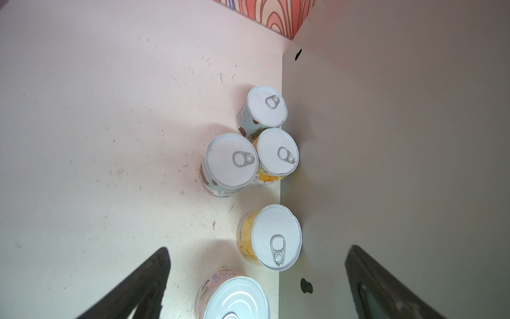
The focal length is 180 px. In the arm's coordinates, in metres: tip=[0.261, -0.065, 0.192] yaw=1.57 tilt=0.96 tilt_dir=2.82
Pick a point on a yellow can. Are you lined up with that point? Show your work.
Yellow can: at (273, 237)
Going straight down, the gripper lands at: (200, 249)
Offset right in the image: about 0.081 m
Offset up in the image: about 0.013 m
Image right, in the arm's axes = (cos(yaw), sin(yaw)) = (cos(1.57), sin(1.57)) = (0.001, 1.000)
Image up, in the arm's axes = (-sin(yaw), cos(yaw)) = (-1.000, 0.001)
Move = offset right * image right + offset up * image up = 0.081 * (0.001, 1.000) + 0.013 * (-1.000, 0.001) = (-0.013, 0.081) m
Goal = tip + move = (0.261, -0.065) + (-0.013, 0.081) = (0.248, 0.016) m
Distance to move = sqrt((-0.013)^2 + 0.081^2) = 0.082 m
Lined up (within 0.02 m)? 0.082 >= 0.02, so no
